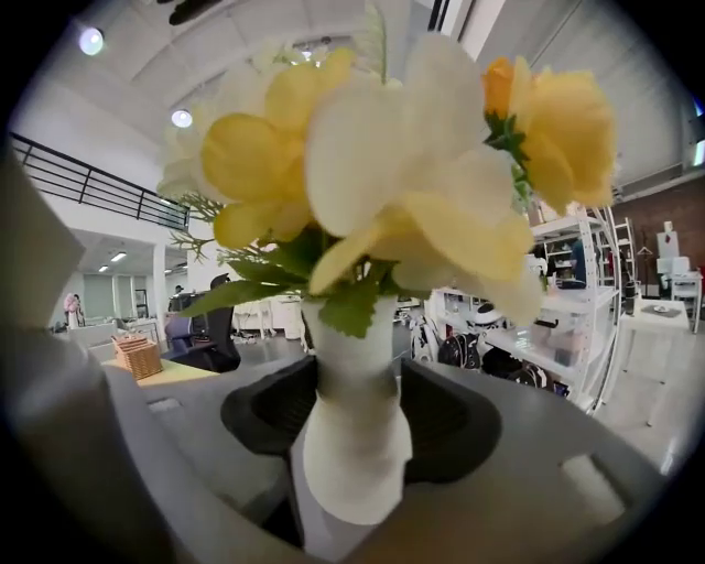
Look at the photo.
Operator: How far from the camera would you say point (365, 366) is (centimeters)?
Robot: 8.9 centimeters
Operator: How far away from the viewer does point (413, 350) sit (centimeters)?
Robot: 159.3 centimeters
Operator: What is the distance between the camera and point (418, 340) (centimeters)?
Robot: 157.4 centimeters
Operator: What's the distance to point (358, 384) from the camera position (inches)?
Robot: 3.6 inches
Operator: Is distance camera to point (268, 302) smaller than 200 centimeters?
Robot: nope
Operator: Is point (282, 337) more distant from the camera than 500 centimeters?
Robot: nope
